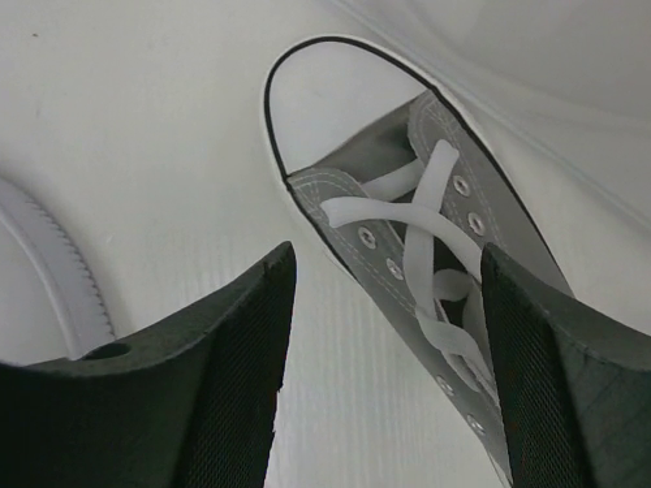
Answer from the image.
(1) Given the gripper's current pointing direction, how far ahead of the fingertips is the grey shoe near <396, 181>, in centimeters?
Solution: Approx. 4.9 centimeters.
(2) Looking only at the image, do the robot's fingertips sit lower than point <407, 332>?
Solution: No.
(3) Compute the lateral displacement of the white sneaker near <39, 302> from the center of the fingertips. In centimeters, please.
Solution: Just about 14.8 centimeters left.
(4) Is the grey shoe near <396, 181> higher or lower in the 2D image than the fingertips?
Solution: In the 2D image, the grey shoe near <396, 181> appears higher than the fingertips.
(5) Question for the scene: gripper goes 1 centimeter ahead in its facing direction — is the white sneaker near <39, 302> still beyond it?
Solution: yes
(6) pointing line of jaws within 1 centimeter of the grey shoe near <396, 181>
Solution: no
